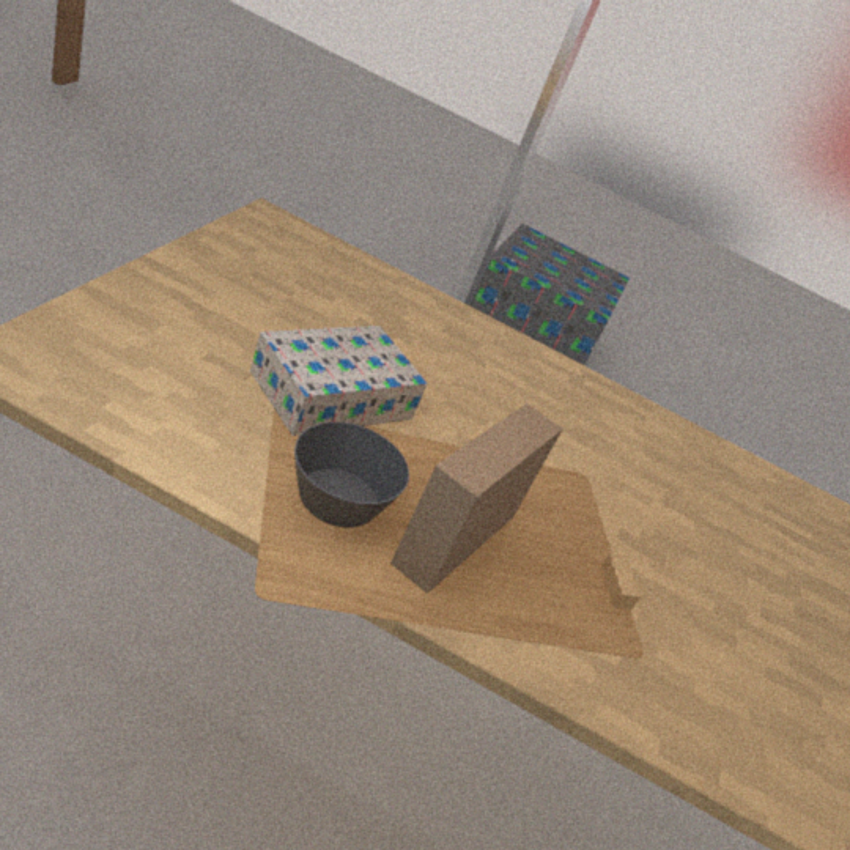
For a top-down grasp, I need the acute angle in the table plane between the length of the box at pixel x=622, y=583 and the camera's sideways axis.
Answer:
86°
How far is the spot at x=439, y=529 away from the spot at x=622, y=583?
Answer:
0.314 meters
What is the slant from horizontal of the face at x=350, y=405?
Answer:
90°
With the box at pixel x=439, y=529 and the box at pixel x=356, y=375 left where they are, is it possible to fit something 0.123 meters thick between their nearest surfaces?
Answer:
yes
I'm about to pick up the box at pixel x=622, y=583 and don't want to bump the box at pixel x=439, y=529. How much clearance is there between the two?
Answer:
0.146 meters
